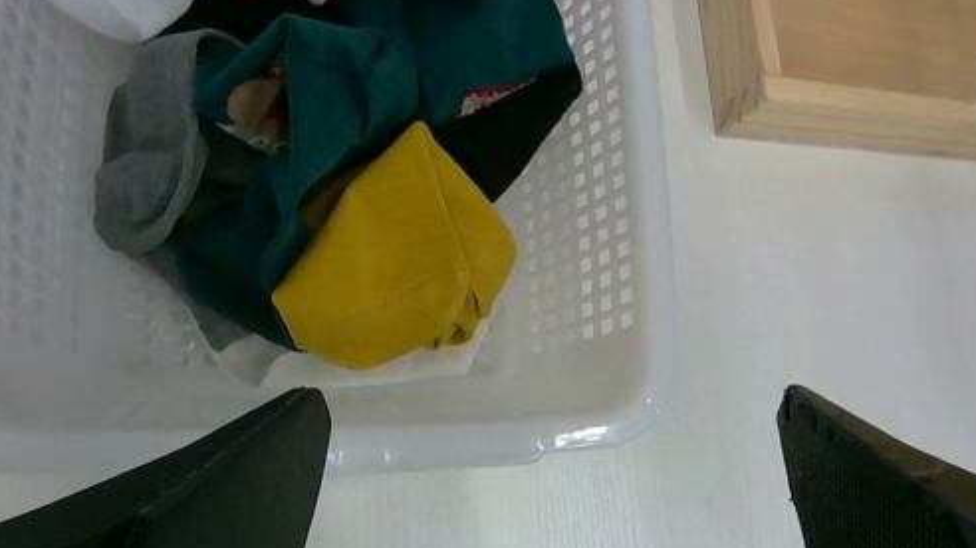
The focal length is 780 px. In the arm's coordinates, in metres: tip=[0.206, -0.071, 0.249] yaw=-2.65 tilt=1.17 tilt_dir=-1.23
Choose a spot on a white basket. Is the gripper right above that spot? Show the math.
White basket: at (46, 356)
Where the gripper would land: (416, 460)
Gap right in the image ~ -0.133 m
Gap up in the image ~ 0.038 m
Image right, in the arm's axes = (cos(yaw), sin(yaw)) = (cos(-2.65), sin(-2.65)) = (-0.882, -0.472)
Image up, in the arm's axes = (-sin(yaw), cos(yaw)) = (0.472, -0.882)
Move = gap right * image right + gap up * image up = -0.133 * (-0.882, -0.472) + 0.038 * (0.472, -0.882) = (0.135, 0.029) m
Goal = tip + move = (0.206, -0.071) + (0.135, 0.029) = (0.341, -0.042) m
Distance to move = sqrt(0.135**2 + 0.029**2) = 0.138 m
Lined up (within 0.02 m)? 0.138 >= 0.02, so no
